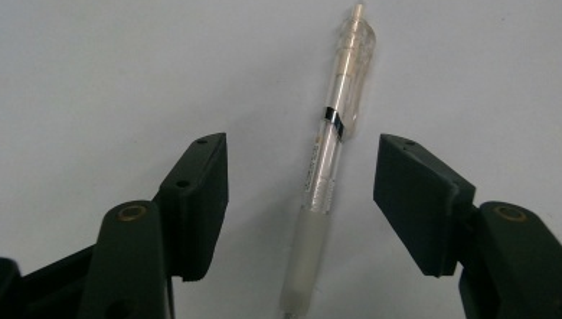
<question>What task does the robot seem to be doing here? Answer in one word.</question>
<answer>Grasping</answer>
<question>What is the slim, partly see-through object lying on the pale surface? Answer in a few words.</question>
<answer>A clear pen</answer>
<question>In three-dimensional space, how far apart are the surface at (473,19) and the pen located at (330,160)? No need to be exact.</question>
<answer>approx. 4 inches</answer>
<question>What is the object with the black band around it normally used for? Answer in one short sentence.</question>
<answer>It is used for writing.</answer>
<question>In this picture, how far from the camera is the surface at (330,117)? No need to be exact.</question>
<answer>approx. 5 inches</answer>
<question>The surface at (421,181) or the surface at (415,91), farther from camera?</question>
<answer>the surface at (415,91)</answer>
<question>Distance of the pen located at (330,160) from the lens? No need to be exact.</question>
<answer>approx. 5 inches</answer>
